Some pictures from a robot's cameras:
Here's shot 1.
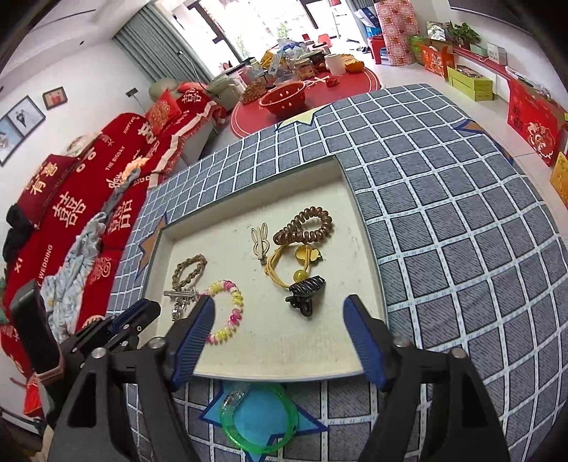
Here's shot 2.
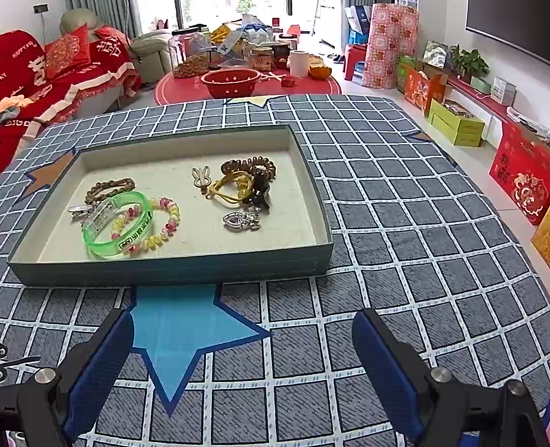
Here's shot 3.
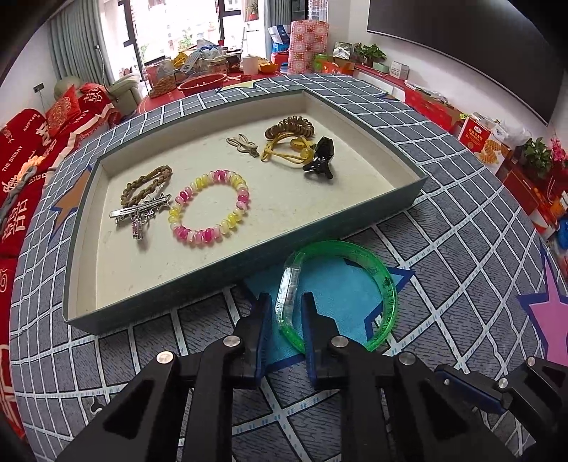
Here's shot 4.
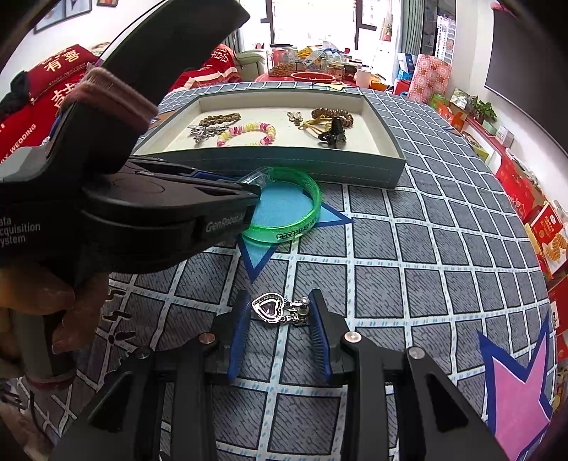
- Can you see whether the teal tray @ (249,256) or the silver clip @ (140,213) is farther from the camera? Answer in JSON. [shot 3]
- {"result": "silver clip"}
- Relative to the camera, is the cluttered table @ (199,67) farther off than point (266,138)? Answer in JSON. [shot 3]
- {"result": true}
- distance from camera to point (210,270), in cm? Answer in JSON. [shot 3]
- {"result_cm": 10.8}
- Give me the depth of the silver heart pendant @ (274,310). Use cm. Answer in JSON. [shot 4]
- {"result_cm": 12.5}
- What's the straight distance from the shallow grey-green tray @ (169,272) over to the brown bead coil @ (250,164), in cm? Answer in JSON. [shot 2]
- {"result_cm": 16.7}
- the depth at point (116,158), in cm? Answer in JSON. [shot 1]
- {"result_cm": 138.4}
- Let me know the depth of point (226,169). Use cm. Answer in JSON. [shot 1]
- {"result_cm": 38.7}
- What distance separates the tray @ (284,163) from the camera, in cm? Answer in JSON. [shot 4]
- {"result_cm": 18.3}
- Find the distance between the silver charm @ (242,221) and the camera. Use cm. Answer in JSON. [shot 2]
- {"result_cm": 28.0}
